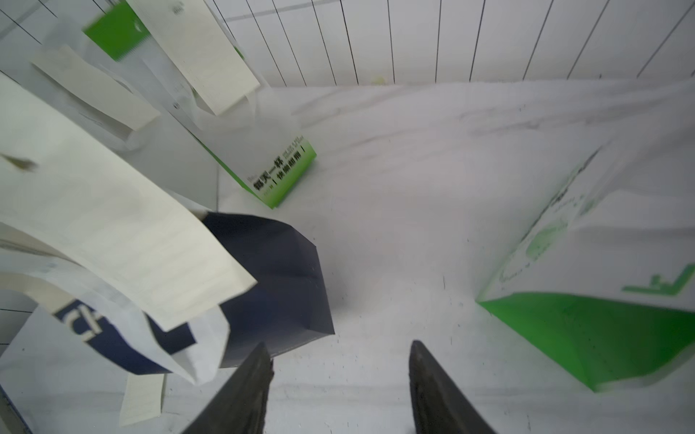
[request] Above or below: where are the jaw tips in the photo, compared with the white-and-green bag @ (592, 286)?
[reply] below
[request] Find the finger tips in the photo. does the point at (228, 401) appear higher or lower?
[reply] lower
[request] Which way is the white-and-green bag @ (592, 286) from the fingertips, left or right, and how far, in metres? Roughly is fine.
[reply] right by 0.13
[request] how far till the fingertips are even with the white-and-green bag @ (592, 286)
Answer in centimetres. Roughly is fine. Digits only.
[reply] 4
